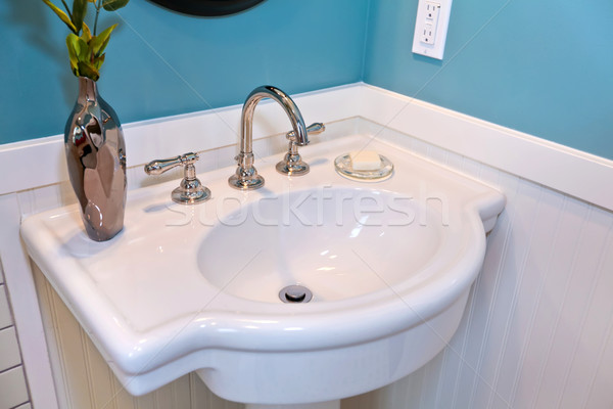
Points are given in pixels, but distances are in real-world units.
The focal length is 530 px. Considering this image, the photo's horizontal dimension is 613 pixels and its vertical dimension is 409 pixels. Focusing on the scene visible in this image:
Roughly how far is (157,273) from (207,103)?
0.40 m

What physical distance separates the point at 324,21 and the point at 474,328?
0.74 meters

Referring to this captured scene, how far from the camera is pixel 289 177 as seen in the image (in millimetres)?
1077

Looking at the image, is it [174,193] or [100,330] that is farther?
[174,193]

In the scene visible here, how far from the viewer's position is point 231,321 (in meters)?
0.66

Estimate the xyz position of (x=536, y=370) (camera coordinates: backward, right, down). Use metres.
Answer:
(-1.06, 0.46, 0.33)

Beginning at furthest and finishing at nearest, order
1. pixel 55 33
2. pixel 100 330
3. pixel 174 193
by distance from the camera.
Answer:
pixel 174 193 > pixel 55 33 > pixel 100 330

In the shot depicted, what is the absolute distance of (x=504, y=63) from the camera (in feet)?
3.23

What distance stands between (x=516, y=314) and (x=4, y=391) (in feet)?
3.21

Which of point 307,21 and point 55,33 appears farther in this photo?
point 307,21

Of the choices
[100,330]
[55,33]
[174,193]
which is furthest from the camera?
[174,193]

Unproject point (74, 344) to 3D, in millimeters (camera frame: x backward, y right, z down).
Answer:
(-987, -432, 259)

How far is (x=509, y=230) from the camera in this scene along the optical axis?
3.44 ft

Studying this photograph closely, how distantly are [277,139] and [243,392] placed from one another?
0.60 meters

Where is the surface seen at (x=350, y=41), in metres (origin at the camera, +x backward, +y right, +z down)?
(-1.22, 0.10, -0.37)

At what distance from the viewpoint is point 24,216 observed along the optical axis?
34.0 inches

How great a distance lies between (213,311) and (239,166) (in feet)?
1.34

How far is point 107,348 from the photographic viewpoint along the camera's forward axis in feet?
2.07

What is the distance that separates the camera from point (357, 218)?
3.50 ft

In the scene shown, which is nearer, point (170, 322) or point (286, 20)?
point (170, 322)

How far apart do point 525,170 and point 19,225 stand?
885 mm

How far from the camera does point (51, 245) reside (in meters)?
0.80

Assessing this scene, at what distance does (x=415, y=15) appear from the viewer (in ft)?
3.65
